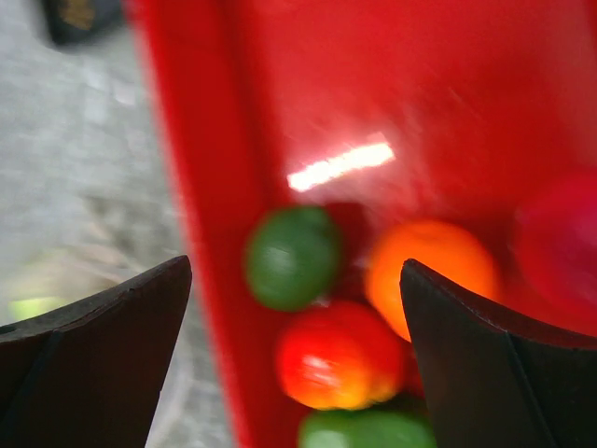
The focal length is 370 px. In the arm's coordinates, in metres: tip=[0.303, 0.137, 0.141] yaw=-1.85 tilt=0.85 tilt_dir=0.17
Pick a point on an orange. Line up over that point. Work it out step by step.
Orange: at (446, 247)
Where the gripper would land: (379, 226)
Gap right in the picture: about 0.051 m
Gap up in the picture: about -0.002 m
Picture right, in the arm's axes = (cos(yaw), sin(yaw)) = (cos(-1.85), sin(-1.85)) = (-0.276, -0.961)
Picture up, in the arm's axes = (-sin(yaw), cos(yaw)) = (0.961, -0.276)
Move = gap right * picture right + gap up * picture up = 0.051 * (-0.276, -0.961) + (-0.002) * (0.961, -0.276) = (-0.016, -0.048) m
Target = tip + move = (0.303, 0.137) + (-0.016, -0.048) = (0.287, 0.089) m
Distance to move = sqrt((-0.016)^2 + (-0.048)^2) = 0.051 m
Lined up before the move (within 0.02 m)? 0.051 >= 0.02, so no
